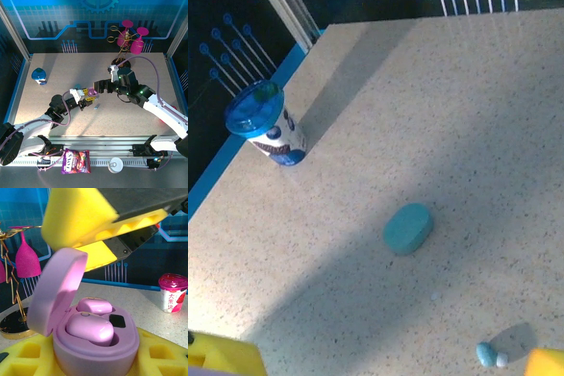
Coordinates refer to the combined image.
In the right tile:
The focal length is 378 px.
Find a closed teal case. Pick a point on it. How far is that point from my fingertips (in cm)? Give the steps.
Where the fingertips would meet: pixel (345, 369), depth ≈ 9.3 cm
Closed teal case: pixel (407, 229), depth ≈ 40.8 cm
Ahead = object depth - fingertip depth = 40.8 - 9.3 = 31.5 cm
Right of the fingertips ≈ 7.1 cm
Down from the fingertips ≈ -3.5 cm
Total distance = √(ahead² + right² + down²) = √(31.5² + 7.1² + (-3.5)²) = 32.5 cm
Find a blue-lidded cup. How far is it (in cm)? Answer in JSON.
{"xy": [265, 124], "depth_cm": 50.6}
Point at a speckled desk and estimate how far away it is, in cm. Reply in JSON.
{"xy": [532, 139], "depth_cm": 41.6}
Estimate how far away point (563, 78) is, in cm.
43.4
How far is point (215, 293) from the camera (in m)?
0.538
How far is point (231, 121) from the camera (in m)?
0.538
